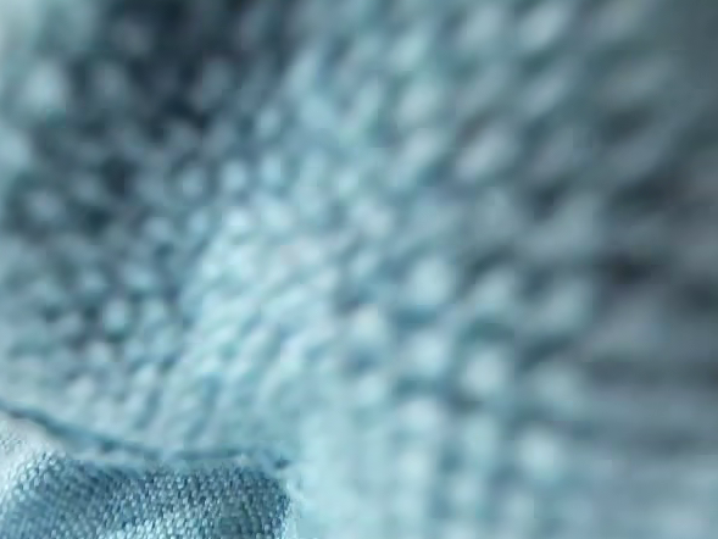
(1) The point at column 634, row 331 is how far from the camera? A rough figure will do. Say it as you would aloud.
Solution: one inch
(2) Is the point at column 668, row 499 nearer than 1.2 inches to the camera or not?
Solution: yes
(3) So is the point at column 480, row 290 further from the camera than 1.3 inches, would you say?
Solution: no
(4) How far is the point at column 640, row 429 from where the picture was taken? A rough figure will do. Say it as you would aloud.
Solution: one inch
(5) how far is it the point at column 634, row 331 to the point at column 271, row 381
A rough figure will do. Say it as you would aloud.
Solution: one inch
